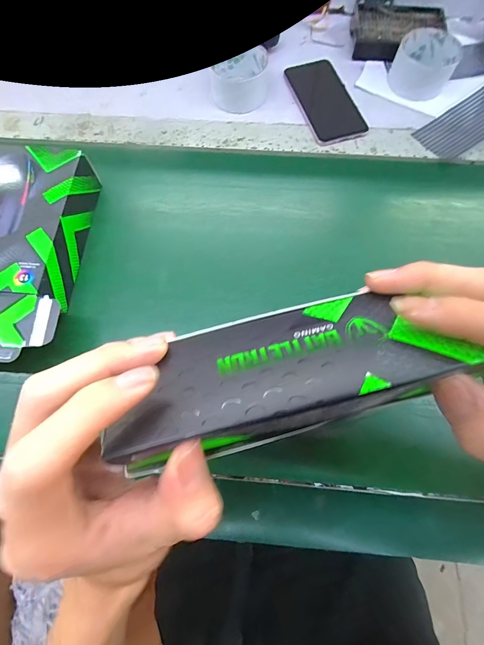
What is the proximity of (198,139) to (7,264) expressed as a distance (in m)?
0.287

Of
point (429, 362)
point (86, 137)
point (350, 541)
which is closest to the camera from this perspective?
point (429, 362)

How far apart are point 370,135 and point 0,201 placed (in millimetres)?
462

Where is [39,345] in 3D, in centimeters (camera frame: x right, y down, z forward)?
(-18.9, 2.1, 28.0)

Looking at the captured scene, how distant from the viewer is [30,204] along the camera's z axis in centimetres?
32.0

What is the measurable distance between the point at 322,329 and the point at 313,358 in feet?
0.059

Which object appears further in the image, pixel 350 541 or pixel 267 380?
pixel 350 541

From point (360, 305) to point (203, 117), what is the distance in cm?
41.9

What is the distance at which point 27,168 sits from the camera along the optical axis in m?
0.335

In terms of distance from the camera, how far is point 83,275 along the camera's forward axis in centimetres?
35.4

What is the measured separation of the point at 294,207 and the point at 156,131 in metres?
0.226

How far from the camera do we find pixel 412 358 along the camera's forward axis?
0.115 meters

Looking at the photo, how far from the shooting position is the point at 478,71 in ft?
1.474

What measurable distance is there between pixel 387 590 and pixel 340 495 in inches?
7.20

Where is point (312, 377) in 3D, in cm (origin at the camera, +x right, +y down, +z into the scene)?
(2.7, 2.1, 11.5)

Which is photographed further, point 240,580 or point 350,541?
point 240,580

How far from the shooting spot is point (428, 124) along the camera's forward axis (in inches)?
16.40

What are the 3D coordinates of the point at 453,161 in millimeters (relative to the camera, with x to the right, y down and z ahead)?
(277, -211, 393)

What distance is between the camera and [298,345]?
129mm

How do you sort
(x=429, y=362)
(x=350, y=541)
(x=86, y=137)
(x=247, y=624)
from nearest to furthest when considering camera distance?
1. (x=429, y=362)
2. (x=350, y=541)
3. (x=247, y=624)
4. (x=86, y=137)

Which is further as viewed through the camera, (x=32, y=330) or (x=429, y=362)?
(x=32, y=330)

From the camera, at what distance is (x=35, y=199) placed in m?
0.323

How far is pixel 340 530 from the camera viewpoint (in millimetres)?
275
